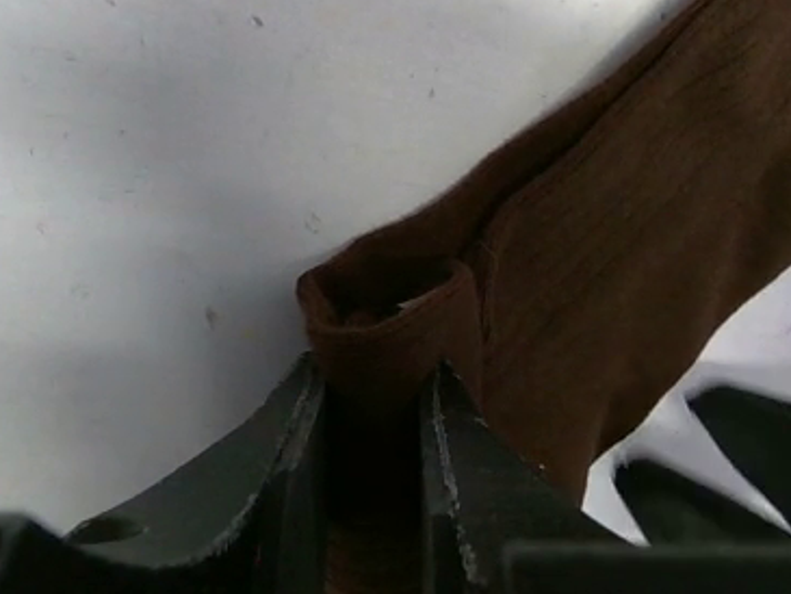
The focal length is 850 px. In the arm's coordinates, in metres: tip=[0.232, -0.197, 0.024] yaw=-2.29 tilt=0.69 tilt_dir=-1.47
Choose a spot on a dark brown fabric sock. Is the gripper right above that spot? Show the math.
Dark brown fabric sock: at (579, 267)
Going straight down, the gripper lands at: (381, 375)
Gap right in the image ≈ 0.049 m
Gap up in the image ≈ 0.008 m
Image right, in the arm's axes = (cos(yaw), sin(yaw)) = (cos(-2.29), sin(-2.29)) = (-0.659, -0.752)
Image up, in the arm's axes = (-sin(yaw), cos(yaw)) = (0.752, -0.659)
Move = gap right × image right + gap up × image up = 0.049 × (-0.659, -0.752) + 0.008 × (0.752, -0.659) = (-0.026, -0.042) m
New position = tip + move = (0.232, -0.197) + (-0.026, -0.042) = (0.206, -0.239) m
Length of the move = √((-0.026)² + (-0.042)²) = 0.049 m
Lined up (within 0.02 m)? 0.049 ≥ 0.02, so no
